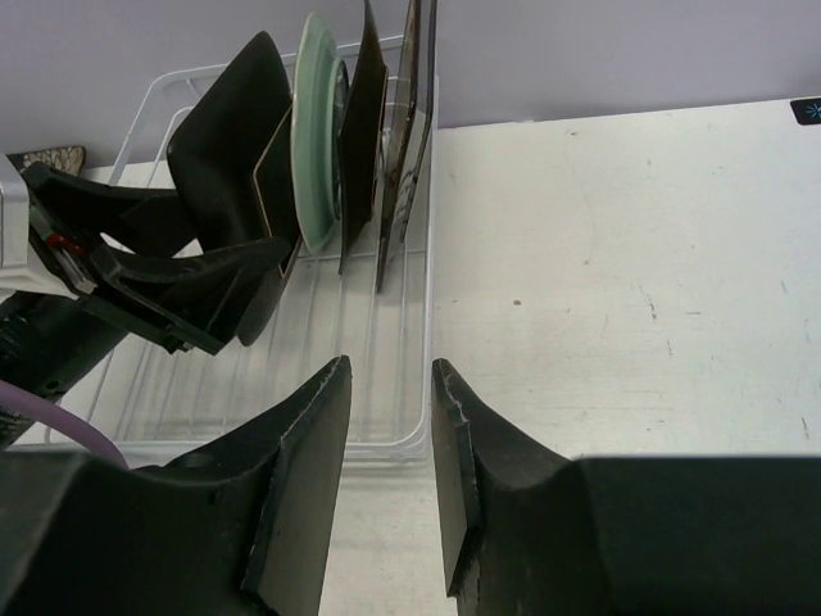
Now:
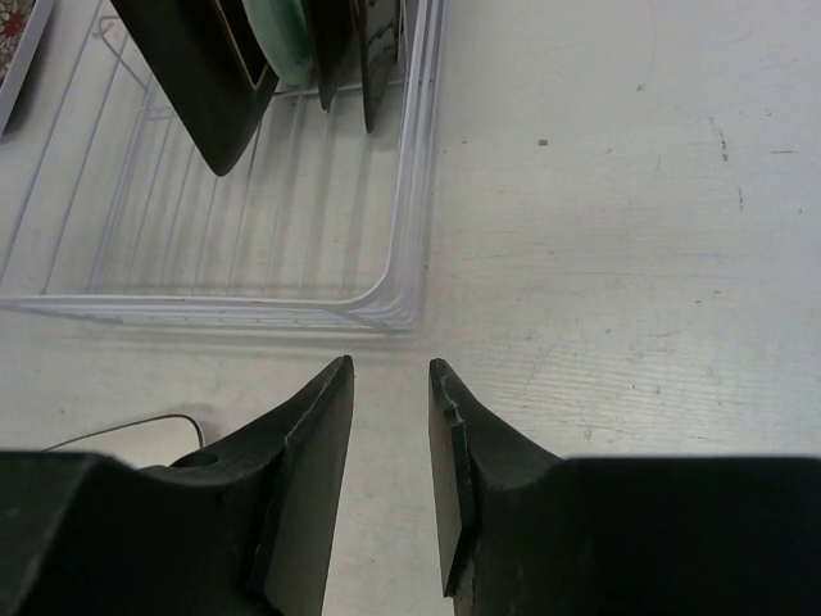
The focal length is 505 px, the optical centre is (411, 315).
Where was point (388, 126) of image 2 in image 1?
[392, 286]
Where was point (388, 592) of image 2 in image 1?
out of view
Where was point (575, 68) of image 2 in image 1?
[537, 246]
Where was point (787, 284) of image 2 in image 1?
[710, 414]
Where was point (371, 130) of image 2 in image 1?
[380, 288]
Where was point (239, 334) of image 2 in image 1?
hidden
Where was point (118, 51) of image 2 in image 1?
hidden
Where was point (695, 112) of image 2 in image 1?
[629, 281]
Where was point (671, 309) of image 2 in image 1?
[628, 436]
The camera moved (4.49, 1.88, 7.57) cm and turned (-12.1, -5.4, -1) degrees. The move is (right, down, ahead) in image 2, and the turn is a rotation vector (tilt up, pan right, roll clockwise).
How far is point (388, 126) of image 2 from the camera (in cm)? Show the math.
Match in image 1: (392, 286)
Lens distortion: small
With the camera's turn undone = (392, 286) rotated by (12.1, 5.4, 1) degrees = (441, 176)
Disparity in x = 441 - 388 = 53 px
Pixels from centre = 441 - 411 = 30 px
Depth = (focal length · move right - pixels from centre · move ahead) / disparity = (505 · 4.49 - 30 · 7.57) / 53 = (2267.45 - 227.1) / 53 = 2040.35 / 53 = 38.5 cm
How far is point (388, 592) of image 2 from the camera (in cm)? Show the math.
Match in image 1: out of view, so can't triangulate
Depth ≈ 30.1 cm
